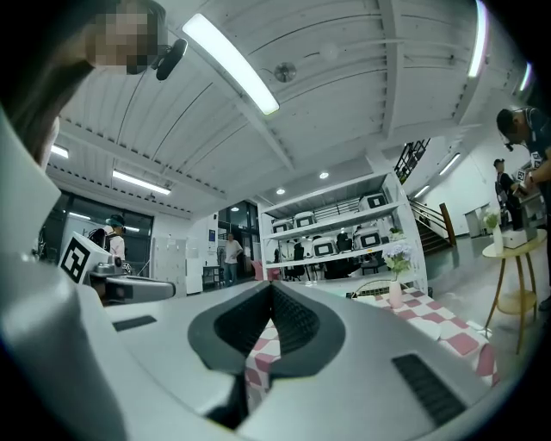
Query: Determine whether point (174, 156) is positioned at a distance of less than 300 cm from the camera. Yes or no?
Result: yes
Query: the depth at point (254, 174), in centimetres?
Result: 279.1 cm
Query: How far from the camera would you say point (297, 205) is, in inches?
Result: 77.0 in
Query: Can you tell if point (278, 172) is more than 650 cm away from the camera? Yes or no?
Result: no
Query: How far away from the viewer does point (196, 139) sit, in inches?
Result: 66.9 in
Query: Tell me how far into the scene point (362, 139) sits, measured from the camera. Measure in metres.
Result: 1.913 m
